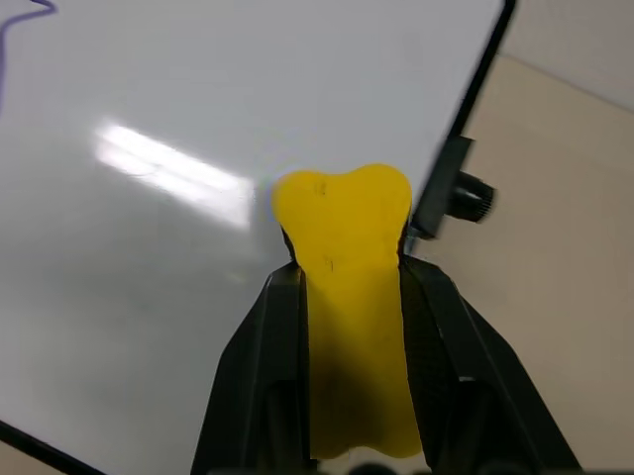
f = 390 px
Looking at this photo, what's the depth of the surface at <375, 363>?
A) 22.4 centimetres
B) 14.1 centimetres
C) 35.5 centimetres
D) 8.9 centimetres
D
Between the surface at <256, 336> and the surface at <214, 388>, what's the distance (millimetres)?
11 millimetres
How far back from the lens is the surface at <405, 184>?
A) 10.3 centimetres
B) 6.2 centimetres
A
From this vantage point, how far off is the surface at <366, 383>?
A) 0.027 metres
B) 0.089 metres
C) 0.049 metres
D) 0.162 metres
B
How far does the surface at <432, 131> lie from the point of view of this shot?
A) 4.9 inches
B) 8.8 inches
A
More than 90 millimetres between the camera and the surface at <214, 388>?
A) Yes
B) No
B
